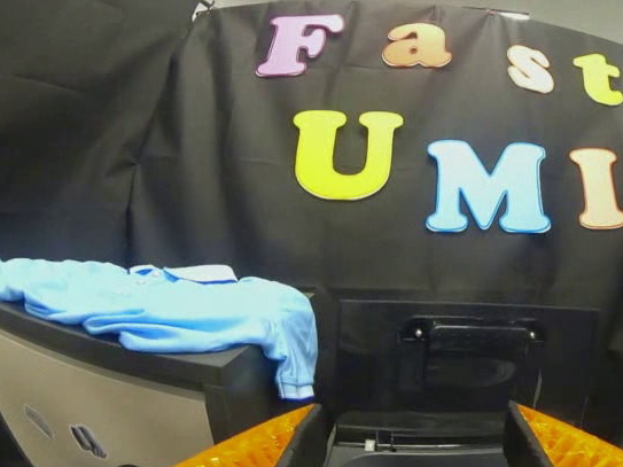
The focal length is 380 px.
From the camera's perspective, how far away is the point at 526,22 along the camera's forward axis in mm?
1059

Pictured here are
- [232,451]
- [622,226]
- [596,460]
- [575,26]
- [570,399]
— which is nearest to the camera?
[596,460]

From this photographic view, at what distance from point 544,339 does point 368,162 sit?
791 mm

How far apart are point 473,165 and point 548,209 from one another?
10.53 inches

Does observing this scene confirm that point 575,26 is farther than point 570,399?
Yes

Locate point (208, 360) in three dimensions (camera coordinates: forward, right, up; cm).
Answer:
(23.8, -7.6, -9.5)

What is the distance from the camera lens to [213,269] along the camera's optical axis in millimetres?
500

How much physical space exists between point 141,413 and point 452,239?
0.91m

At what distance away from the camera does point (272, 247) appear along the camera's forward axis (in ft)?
3.53

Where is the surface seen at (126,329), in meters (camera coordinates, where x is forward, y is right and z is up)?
(0.246, -0.141, -0.074)

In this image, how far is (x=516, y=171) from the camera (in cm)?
95.4

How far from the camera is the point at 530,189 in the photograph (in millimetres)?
936

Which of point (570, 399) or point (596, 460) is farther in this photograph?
point (570, 399)

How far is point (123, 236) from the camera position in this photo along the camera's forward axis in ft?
3.40

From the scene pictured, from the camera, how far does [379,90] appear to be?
110.5cm

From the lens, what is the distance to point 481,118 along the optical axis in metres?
1.01

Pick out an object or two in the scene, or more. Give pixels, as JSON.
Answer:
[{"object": "cabinet", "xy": [117, 397]}]

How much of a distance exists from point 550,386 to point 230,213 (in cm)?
94.5
